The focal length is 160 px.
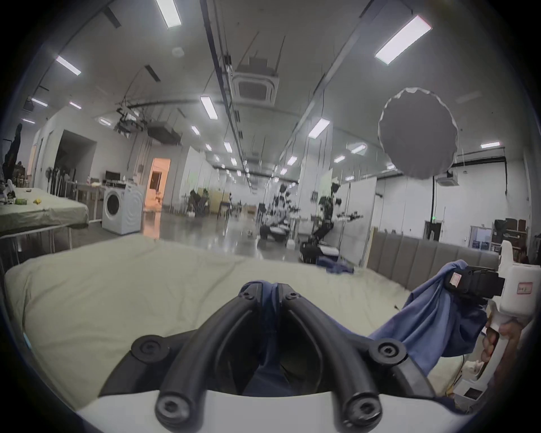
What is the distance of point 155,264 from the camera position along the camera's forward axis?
2.068 feet

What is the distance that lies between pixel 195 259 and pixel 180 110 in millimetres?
8389

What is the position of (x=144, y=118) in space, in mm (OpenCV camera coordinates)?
(-5756, -4487, 4841)

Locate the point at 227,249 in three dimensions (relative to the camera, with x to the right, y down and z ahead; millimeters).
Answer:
(-813, 616, 2940)

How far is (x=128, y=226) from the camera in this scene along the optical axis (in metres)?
2.042

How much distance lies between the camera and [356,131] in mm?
6321

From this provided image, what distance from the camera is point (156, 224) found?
347.3 centimetres

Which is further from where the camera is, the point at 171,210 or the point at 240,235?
the point at 171,210

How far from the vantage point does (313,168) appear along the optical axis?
6.558 m

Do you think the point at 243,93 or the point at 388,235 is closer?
the point at 388,235

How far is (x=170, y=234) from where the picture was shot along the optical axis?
300.1 cm

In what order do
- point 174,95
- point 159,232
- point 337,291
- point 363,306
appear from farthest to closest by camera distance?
point 174,95
point 159,232
point 337,291
point 363,306

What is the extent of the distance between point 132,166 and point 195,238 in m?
5.837

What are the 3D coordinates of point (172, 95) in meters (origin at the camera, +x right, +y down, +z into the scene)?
(-4.179, -5.232, 4.669)

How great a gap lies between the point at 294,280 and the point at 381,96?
20.490ft

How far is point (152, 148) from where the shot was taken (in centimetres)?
604.8

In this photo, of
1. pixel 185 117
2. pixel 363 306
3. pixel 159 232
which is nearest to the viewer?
pixel 363 306

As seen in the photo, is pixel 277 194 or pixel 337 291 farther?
pixel 277 194

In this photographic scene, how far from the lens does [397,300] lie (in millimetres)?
611

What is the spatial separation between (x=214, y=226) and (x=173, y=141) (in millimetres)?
4799

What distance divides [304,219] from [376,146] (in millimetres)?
6690

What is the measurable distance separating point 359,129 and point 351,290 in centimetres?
785.2

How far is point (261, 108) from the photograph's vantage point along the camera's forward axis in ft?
20.003
